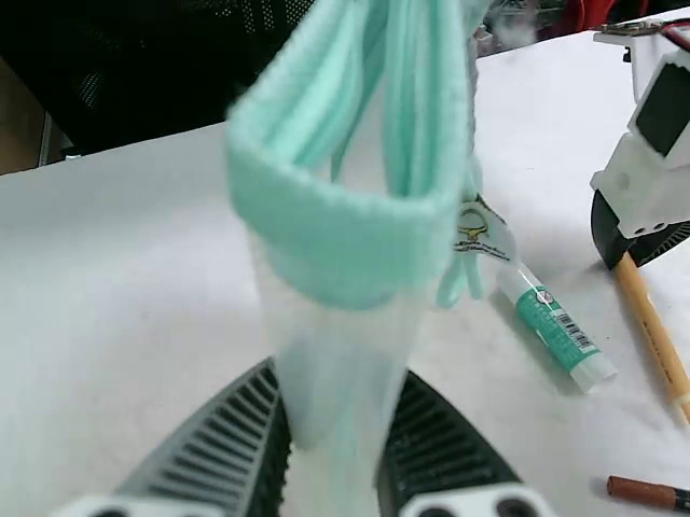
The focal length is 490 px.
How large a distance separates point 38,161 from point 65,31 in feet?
3.011

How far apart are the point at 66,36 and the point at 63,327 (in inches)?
10.72

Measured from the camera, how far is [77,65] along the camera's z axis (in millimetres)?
459

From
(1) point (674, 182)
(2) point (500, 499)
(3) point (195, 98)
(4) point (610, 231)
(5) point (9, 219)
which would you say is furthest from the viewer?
(3) point (195, 98)

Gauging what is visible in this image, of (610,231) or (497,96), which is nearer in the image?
(610,231)

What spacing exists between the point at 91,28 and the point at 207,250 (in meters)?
0.242

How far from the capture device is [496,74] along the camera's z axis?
1.525ft

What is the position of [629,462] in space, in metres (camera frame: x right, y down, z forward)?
(0.134, 0.097, 0.231)

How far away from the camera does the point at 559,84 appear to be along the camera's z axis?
1.467 ft

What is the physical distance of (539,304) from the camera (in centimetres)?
27.5

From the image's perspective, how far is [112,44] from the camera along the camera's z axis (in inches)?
17.44

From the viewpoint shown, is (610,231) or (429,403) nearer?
(429,403)

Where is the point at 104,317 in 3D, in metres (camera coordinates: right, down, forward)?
(-0.154, 0.037, 0.311)

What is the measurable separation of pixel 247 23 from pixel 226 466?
0.455 m

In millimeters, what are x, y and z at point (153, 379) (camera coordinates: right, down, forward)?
(-110, 69, 279)

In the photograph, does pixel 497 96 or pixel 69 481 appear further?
pixel 497 96

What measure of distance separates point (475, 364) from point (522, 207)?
13.4 centimetres

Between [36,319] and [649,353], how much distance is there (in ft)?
1.207

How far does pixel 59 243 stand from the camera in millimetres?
357

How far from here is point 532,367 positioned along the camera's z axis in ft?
0.874

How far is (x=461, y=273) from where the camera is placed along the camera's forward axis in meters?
0.299

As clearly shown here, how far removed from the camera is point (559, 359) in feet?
0.851

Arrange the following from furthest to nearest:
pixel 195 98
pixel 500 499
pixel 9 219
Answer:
pixel 195 98
pixel 9 219
pixel 500 499
